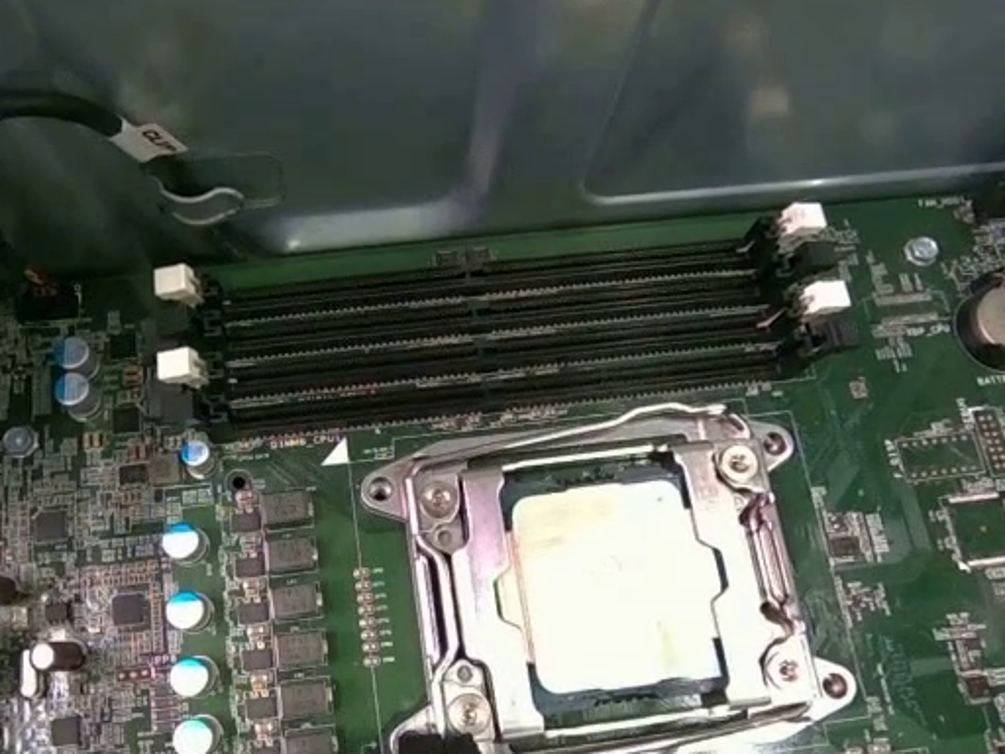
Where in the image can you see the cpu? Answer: <615, 576>
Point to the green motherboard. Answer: <923, 580>
